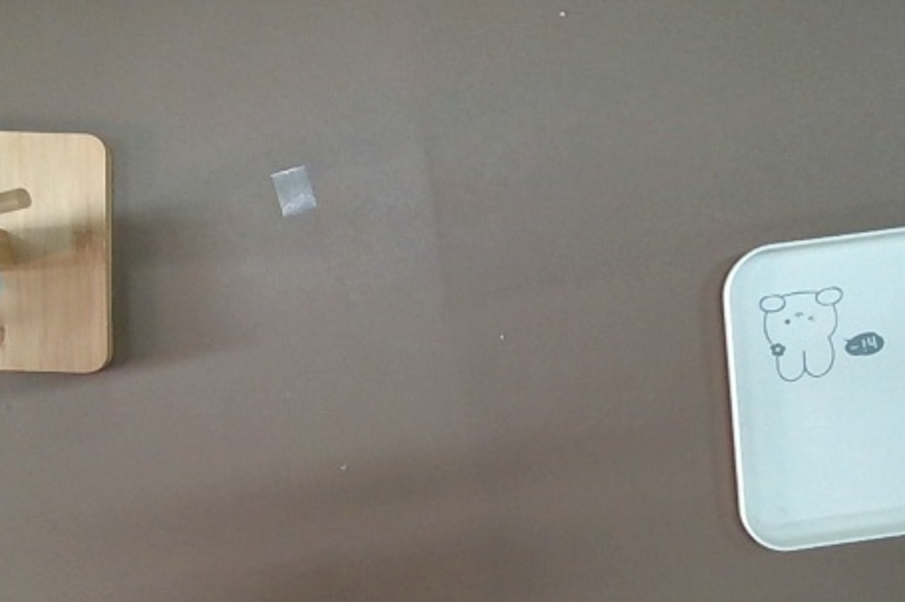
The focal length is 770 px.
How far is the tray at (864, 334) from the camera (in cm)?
55.8
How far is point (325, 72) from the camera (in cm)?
51.8
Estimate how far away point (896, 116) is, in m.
0.53
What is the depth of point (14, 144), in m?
0.51
